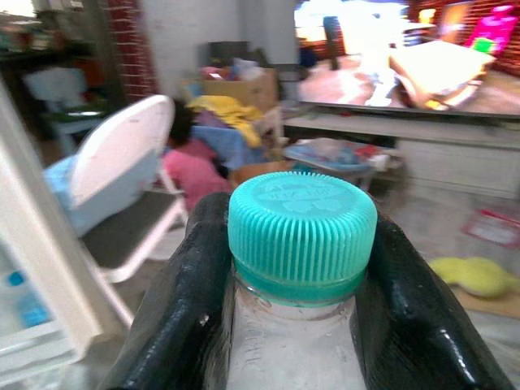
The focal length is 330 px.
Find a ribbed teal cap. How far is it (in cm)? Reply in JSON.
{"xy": [301, 231], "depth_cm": 6.1}
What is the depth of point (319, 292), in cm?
6.5
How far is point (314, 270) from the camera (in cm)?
6.2
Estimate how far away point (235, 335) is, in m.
0.079
